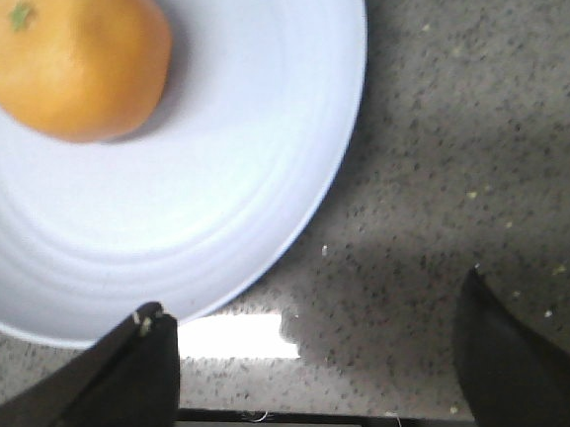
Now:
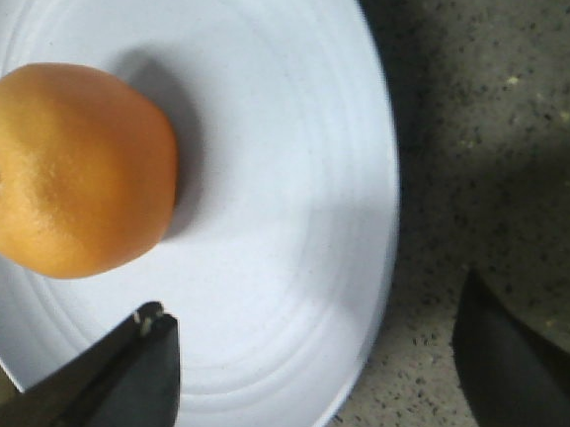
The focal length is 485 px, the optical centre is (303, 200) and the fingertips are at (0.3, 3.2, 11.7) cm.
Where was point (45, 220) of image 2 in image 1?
[79, 51]
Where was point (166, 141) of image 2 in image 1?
[166, 41]
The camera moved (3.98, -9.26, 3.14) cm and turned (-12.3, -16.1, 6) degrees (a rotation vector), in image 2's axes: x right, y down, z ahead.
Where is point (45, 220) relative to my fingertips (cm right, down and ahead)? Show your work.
In image 1: (79, 51)
Lens distortion: small
Corrected for the turn = (79, 51) rotated by (12.3, 16.1, -6) degrees = (198, -35)
Disparity in y = -35 - 220 = -255 px
Pixels from centre = -35 - 200 = -235 px
Depth = (focal length × move down - pixels from centre × move ahead) / disparity = (485 × (-9.26) - (-235) × 3.14) / (-255) = (-4491.1 - (-737.9)) / (-255) = -3753.2 / (-255) = 14.7 cm
Right of the camera = (x - centre x) × depth / focal length = (45 - 303) × 14.7 / 485 = -7.8 cm
Down from the camera = (y - centre y) × depth / focal length = (220 - 200) × 14.7 / 485 = 0.6 cm
From the fingertips = (right, down, depth) - fingertips = (-7.8, 0.6, 14.7) - (0.3, 3.2, 11.7) = (-8.1, -2.6, 3.0) cm
Between the fingers? no
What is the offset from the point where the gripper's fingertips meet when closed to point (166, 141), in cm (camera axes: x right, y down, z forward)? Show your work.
In image 1: (166, 41)
Lens distortion: small
Corrected for the turn = (166, 41) rotated by (12.3, 16.1, -6) degrees = (278, -65)
Disparity in y = -65 - 141 = -206 px
Pixels from centre = -65 - 200 = -265 px
Depth = (focal length × move down - pixels from centre × move ahead) / disparity = (485 × (-9.26) - (-265) × 3.14) / (-206) = (-4491.1 - (-832.1)) / (-206) = -3659 / (-206) = 17.8 cm
Right of the camera = (x - centre x) × depth / focal length = (166 - 303) × 17.8 / 485 = -5.0 cm
Down from the camera = (y - centre y) × depth / focal length = (141 - 200) × 17.8 / 485 = -2.2 cm
From the fingertips = (right, down, depth) - fingertips = (-5.0, -2.2, 17.8) - (0.3, 3.2, 11.7) = (-5.3, -5.4, 6.1) cm
Between the fingers? no
